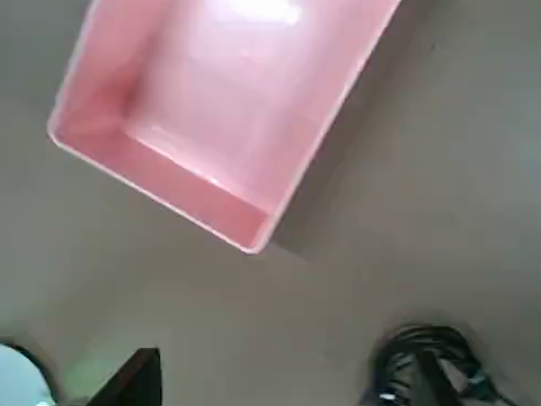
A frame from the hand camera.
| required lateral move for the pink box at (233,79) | left |
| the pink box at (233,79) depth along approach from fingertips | 33.7 cm |
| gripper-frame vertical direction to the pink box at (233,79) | up |
